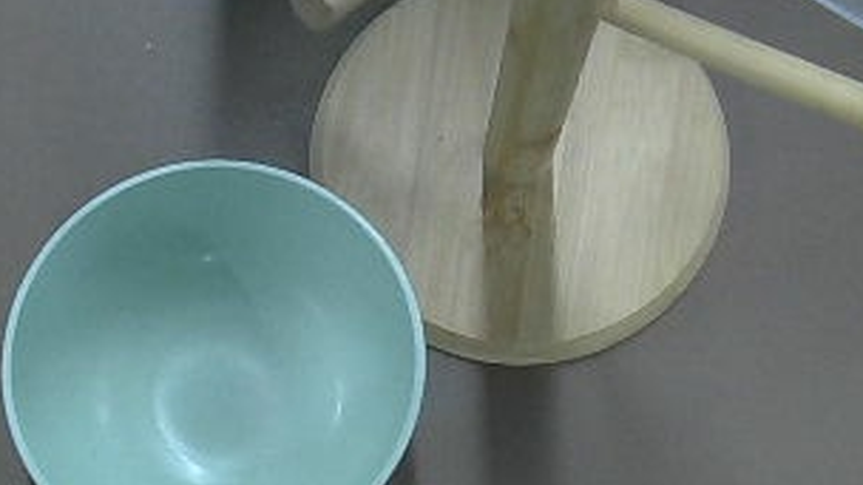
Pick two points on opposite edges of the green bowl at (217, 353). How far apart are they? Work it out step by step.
True span ≈ 13.5 cm
Opposite edges: (4, 367), (424, 367)
Span in pixels = 424 - 4 = 420 px
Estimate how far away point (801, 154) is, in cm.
48.6
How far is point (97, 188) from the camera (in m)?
0.497
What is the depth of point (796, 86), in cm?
31.7
